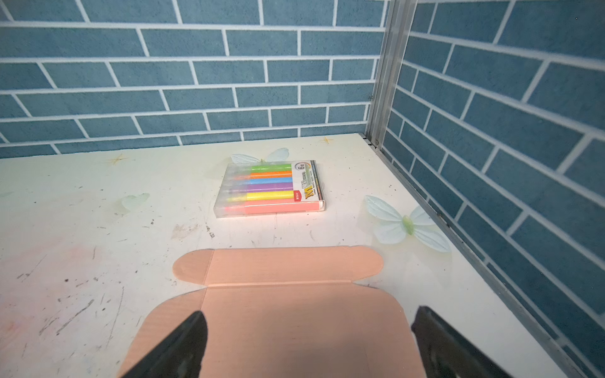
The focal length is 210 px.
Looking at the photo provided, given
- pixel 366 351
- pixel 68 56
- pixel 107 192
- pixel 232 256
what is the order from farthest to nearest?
pixel 68 56, pixel 107 192, pixel 232 256, pixel 366 351

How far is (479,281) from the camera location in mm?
219

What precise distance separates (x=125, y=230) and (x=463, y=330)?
14.52 inches

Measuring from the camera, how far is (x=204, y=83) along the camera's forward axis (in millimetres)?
392

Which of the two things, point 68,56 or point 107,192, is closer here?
point 107,192

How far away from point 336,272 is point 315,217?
0.080m

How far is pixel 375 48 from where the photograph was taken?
419 mm

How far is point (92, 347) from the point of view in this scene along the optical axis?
0.551 feet

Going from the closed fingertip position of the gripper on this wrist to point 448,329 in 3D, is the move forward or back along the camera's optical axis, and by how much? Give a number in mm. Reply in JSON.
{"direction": "back", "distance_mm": 17}

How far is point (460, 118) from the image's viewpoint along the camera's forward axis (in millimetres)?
301

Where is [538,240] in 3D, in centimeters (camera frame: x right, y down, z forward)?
(24.4, 4.2, 22.4)

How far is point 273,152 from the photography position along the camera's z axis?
0.400 meters

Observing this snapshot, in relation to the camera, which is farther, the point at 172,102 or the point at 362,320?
the point at 172,102

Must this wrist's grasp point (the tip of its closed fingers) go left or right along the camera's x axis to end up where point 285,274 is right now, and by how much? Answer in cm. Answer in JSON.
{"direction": "left", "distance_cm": 2.1}

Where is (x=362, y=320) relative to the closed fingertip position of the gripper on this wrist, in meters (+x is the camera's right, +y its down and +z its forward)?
(0.047, 0.046, 0.086)

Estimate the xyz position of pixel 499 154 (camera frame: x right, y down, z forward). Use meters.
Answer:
(0.227, -0.049, 0.253)

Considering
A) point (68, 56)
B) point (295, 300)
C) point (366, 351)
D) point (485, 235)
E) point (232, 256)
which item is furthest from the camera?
point (68, 56)

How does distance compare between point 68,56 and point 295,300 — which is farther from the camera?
point 68,56

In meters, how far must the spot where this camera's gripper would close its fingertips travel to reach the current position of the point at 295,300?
0.109

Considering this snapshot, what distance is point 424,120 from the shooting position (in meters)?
0.369

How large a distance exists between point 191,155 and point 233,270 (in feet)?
0.855

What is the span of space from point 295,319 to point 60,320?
201 millimetres

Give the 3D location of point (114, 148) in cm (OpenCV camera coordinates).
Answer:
(-38.8, -9.3, 42.7)

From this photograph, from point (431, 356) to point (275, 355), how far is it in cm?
12.5

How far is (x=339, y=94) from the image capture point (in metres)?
0.457

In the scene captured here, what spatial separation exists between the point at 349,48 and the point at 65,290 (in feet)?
1.678

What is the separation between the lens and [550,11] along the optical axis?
19.7 cm
